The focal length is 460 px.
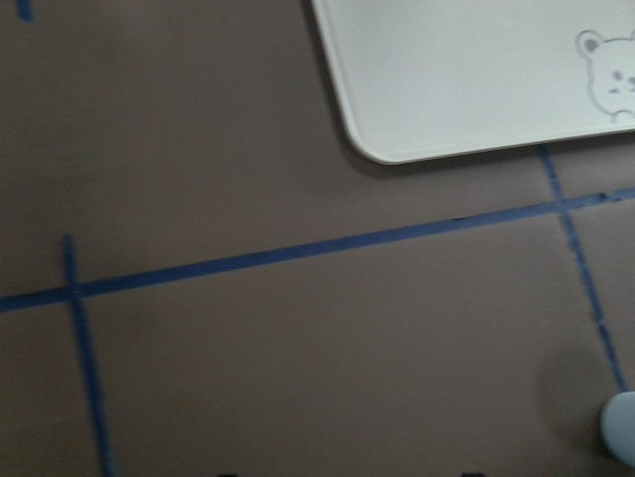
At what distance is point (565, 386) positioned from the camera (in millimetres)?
373

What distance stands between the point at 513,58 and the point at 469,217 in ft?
0.53

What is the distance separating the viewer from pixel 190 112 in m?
0.36

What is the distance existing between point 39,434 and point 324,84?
1.091 ft

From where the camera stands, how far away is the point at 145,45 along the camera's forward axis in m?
0.37

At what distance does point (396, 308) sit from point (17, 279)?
0.901ft

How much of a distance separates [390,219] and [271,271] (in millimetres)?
106

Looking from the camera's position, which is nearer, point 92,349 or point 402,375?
point 92,349

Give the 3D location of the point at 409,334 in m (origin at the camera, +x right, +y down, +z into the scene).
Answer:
(0.071, 0.073, 0.360)

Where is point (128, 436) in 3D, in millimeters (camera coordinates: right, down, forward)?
(-129, 133, 314)

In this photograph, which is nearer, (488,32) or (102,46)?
(102,46)

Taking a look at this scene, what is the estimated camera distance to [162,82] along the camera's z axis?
36.3cm

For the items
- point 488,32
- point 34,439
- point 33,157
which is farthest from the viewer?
point 488,32

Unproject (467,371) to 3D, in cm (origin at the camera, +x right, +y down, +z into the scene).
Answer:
(11.7, 10.2, 36.2)

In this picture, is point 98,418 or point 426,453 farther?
point 426,453

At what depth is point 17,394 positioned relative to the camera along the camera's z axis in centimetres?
30.8

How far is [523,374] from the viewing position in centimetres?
36.9

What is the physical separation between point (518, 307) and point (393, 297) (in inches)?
4.21

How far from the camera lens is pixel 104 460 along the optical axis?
0.31 m

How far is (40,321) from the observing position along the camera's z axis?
12.50 inches

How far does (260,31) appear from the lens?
38.6 centimetres

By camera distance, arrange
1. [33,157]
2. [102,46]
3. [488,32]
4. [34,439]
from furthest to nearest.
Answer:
1. [488,32]
2. [102,46]
3. [33,157]
4. [34,439]

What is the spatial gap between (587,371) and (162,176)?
0.38 m
